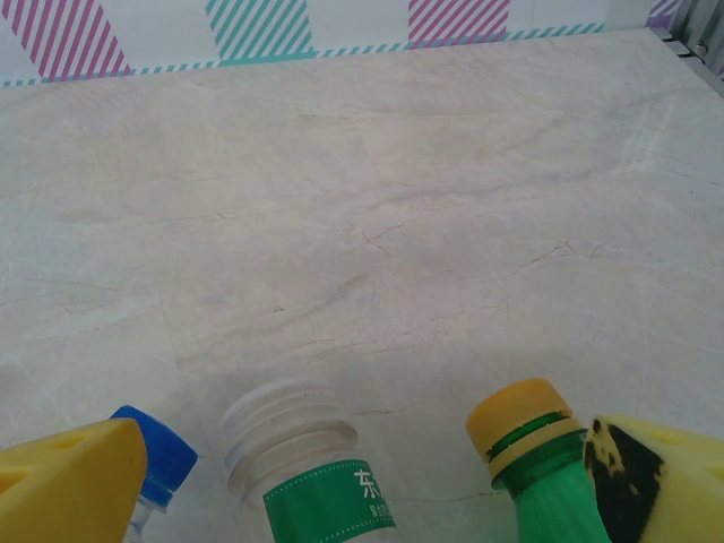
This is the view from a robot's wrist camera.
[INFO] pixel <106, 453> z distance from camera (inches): 3
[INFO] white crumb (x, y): Not in this picture.
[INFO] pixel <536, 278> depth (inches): 8
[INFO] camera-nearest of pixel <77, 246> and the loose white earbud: Not visible.
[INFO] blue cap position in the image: <158, 453>
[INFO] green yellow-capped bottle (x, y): <532, 453>
